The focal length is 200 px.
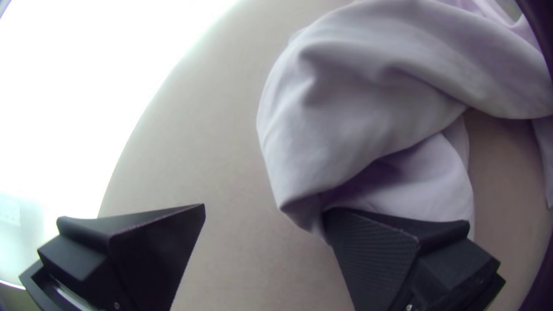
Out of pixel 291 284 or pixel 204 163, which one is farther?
pixel 204 163

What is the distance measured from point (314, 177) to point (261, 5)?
0.984 ft

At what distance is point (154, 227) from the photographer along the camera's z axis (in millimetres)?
61

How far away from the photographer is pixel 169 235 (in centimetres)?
7.1

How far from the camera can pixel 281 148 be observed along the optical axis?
86 millimetres

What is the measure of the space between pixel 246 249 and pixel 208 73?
0.21m

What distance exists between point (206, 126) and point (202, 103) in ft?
0.12

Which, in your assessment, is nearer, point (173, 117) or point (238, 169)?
point (238, 169)

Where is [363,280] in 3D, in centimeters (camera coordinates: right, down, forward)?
(4.0, 4.8, 6.0)

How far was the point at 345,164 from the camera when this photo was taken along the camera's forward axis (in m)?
0.07

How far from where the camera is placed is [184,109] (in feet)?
0.78

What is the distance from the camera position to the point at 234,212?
0.16 metres

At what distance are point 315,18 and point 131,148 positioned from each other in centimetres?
33.4

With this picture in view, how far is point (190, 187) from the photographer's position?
19.3cm

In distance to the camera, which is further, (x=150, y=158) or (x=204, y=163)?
(x=150, y=158)

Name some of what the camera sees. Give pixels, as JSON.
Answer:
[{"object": "t-shirt", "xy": [368, 103]}]

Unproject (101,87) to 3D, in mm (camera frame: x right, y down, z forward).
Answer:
(-366, -163, 317)

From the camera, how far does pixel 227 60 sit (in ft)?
0.75
